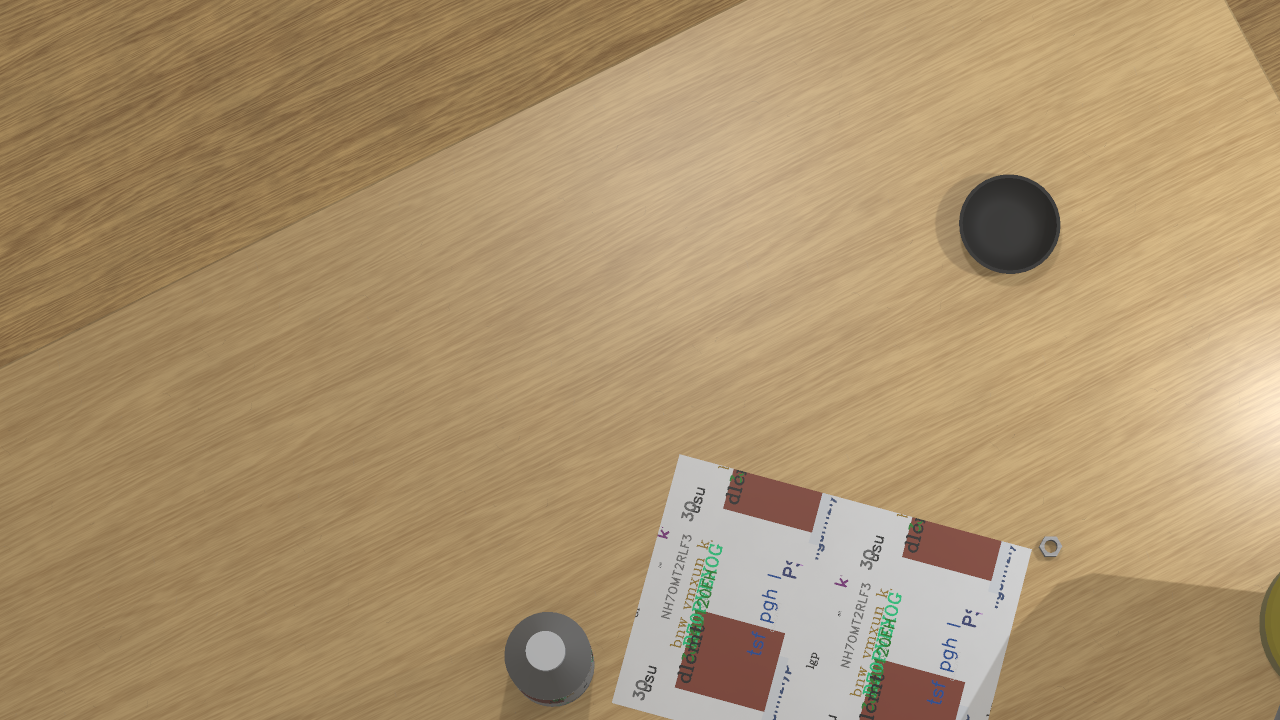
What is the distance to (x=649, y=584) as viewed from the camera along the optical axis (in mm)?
2769

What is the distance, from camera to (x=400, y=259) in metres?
2.81

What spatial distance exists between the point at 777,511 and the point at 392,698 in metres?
0.35

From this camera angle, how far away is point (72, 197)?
3595 mm

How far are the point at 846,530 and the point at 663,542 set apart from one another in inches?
5.88

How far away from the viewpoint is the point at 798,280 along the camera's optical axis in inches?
110.48

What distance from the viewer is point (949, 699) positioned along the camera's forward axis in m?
2.75

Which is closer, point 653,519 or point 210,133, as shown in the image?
point 653,519

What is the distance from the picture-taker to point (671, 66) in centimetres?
283.4

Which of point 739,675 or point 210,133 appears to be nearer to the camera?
point 739,675

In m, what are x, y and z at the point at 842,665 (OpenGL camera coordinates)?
(0.164, -0.247, -2.758)

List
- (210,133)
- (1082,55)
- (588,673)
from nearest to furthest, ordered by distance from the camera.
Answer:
1. (588,673)
2. (1082,55)
3. (210,133)

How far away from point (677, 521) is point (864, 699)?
0.686 ft

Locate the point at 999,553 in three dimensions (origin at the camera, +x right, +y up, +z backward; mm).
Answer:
(293, -157, -2771)

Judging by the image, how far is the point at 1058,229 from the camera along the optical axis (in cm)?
278.7

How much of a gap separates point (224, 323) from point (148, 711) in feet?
1.06

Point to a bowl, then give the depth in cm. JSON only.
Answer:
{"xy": [1009, 224], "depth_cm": 280.8}

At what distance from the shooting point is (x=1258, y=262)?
2.81 m
